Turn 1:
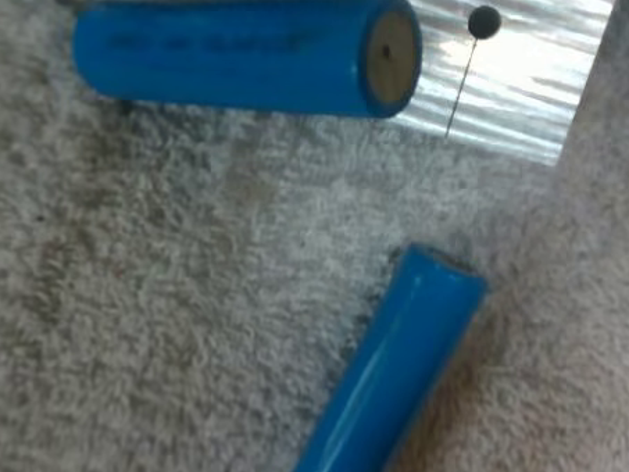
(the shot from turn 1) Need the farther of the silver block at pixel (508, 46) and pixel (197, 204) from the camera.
pixel (197, 204)
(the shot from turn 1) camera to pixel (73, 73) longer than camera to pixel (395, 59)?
yes
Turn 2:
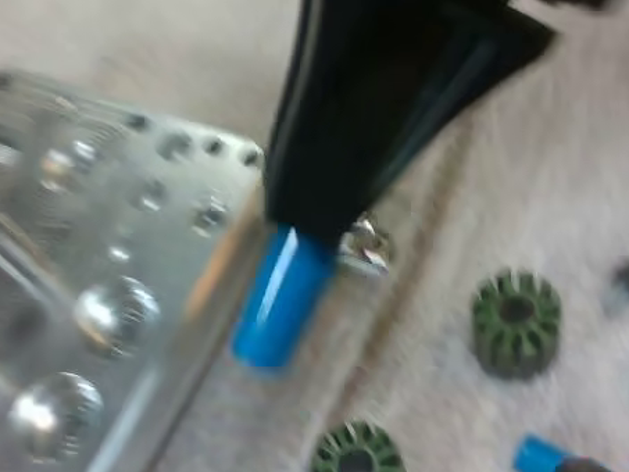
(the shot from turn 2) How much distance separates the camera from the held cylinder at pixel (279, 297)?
0.197m
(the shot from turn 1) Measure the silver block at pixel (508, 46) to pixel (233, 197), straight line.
0.061m
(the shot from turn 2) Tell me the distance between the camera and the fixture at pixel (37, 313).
0.389m
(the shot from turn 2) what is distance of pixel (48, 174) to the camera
0.426m
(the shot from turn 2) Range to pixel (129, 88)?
0.512m
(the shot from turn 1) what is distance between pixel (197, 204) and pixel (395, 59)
0.061m
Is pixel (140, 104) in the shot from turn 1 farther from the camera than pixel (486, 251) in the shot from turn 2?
no
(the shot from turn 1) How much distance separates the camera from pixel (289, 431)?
0.179m
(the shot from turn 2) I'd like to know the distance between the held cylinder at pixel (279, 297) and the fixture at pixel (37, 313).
0.226m
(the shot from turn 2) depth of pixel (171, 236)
0.392m
